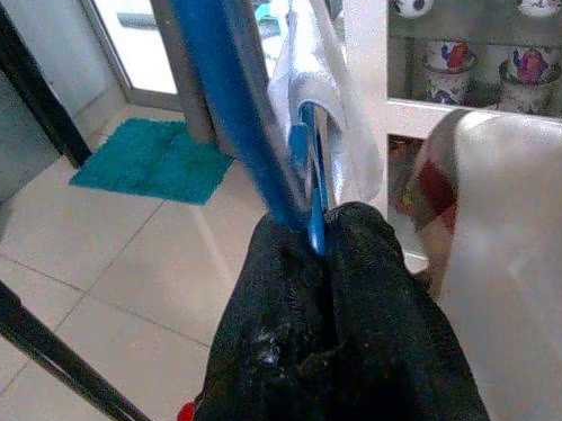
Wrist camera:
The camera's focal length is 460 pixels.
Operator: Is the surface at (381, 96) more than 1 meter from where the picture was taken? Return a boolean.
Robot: False
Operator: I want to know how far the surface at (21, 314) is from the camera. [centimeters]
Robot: 31.7 centimeters, roughly.
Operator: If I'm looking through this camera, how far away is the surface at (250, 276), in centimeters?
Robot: Close to 7.2 centimeters.
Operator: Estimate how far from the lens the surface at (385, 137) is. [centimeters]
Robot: Depth: 70.6 centimeters.
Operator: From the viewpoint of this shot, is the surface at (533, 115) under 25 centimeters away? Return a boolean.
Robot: False
